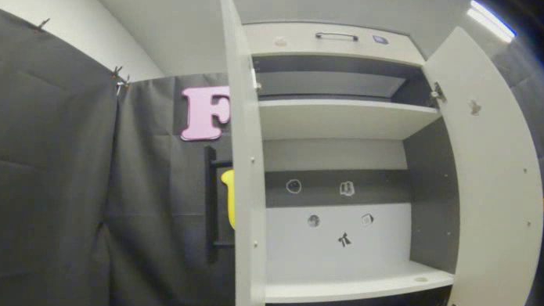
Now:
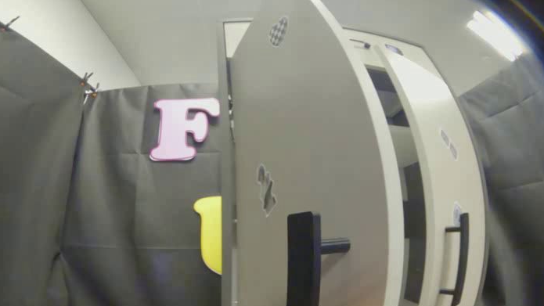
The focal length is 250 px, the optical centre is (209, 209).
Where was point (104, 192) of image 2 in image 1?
[142, 169]
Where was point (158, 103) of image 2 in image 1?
[185, 91]
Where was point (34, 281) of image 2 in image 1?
[80, 246]
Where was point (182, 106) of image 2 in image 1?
[207, 93]
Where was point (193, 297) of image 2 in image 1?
[222, 258]
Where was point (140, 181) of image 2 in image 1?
[173, 158]
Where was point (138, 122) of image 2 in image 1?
[169, 108]
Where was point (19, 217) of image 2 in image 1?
[68, 191]
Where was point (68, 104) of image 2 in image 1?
[104, 94]
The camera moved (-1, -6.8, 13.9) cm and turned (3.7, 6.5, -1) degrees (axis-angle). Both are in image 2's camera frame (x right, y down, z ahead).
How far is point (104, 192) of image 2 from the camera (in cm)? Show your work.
Same point in image 1: (142, 169)
Lens distortion: too large to triangulate
Depth: about 92.1 cm
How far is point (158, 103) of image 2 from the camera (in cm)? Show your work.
Same point in image 1: (185, 91)
Lens distortion: too large to triangulate
Depth: about 105.2 cm
